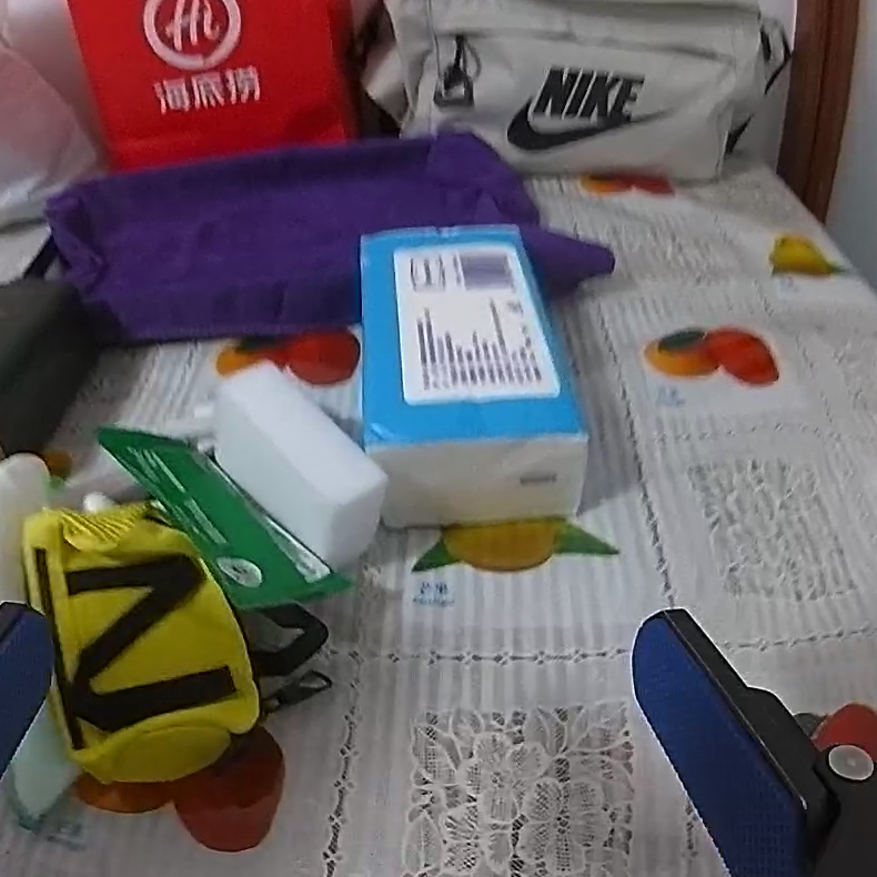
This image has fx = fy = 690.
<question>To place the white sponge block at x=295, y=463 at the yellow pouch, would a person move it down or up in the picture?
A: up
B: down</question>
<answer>B: down</answer>
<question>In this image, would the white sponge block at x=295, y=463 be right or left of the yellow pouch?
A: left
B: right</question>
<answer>B: right</answer>
